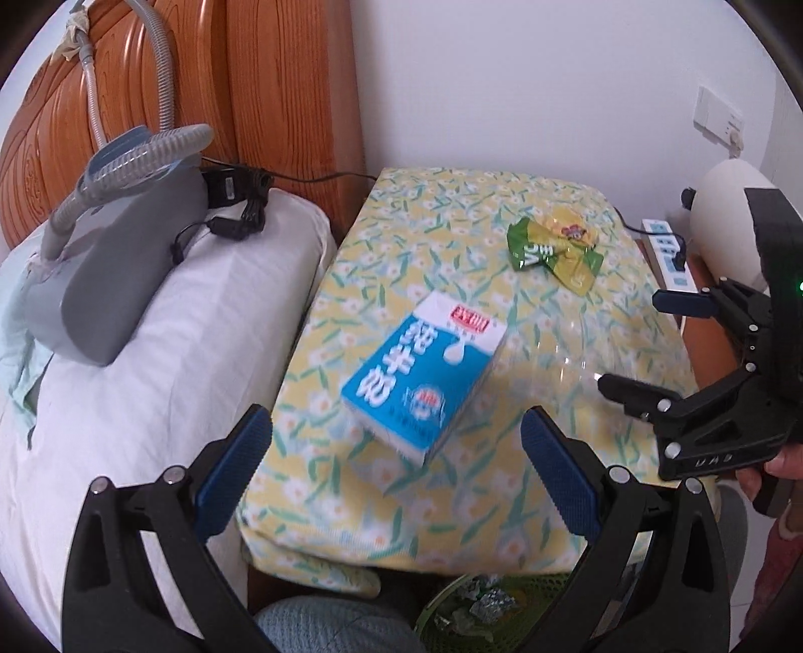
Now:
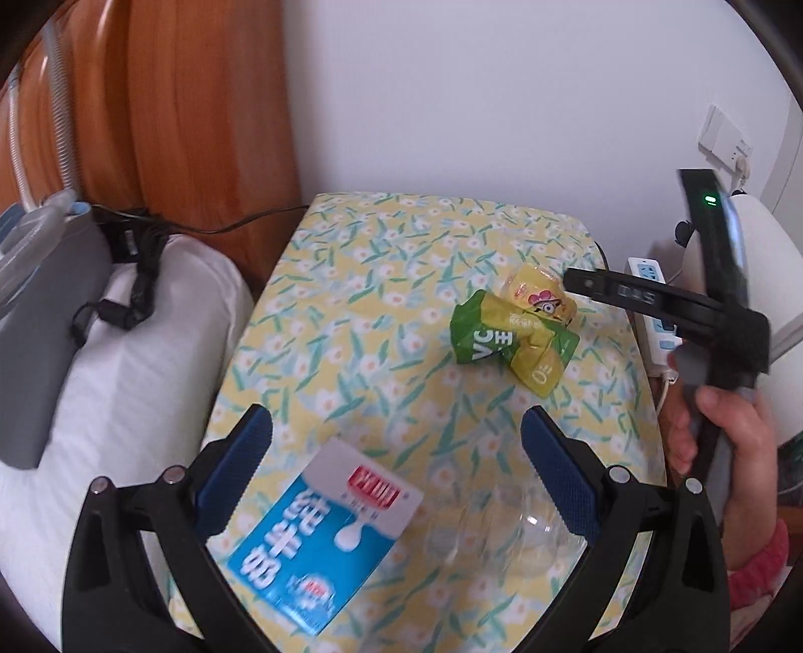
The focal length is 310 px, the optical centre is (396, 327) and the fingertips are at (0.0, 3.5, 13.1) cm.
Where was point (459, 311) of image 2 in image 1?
[511, 229]
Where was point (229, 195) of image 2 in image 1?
[323, 155]
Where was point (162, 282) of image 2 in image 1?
[269, 210]
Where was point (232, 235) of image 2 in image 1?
[322, 187]
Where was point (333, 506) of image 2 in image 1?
[440, 332]
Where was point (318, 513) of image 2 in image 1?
[429, 337]
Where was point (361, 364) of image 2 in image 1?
[440, 269]
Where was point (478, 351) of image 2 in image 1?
[528, 258]
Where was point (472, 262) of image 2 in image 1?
[515, 212]
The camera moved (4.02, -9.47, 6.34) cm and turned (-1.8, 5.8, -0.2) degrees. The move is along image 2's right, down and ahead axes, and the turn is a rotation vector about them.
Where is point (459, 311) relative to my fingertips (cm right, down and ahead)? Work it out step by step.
In image 1: (511, 229)
Lens distortion: too large to triangulate
Depth by eye ≈ 23.8 cm
Right of the camera = (x - centre x) · depth / focal length = (459 - 396) · 23.8 / 310 = 4.8 cm
Down from the camera = (y - centre y) · depth / focal length = (311 - 327) · 23.8 / 310 = -1.2 cm
From the fingertips = (right, down, depth) - fingertips = (4.8, -1.2, 23.8) - (0.0, 3.5, 13.1) = (4.8, -4.7, 10.7) cm
Between the fingers? no
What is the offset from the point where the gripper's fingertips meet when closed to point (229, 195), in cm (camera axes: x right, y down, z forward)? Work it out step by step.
In image 1: (323, 155)
Lens distortion: too large to triangulate
Depth by eye ≈ 24.5 cm
Right of the camera ≈ -15.9 cm
Down from the camera ≈ -12.5 cm
From the fingertips = (right, down, depth) - fingertips = (-15.9, -12.5, 24.5) - (0.0, 3.5, 13.1) = (-15.9, -16.0, 11.4) cm
Between the fingers? no
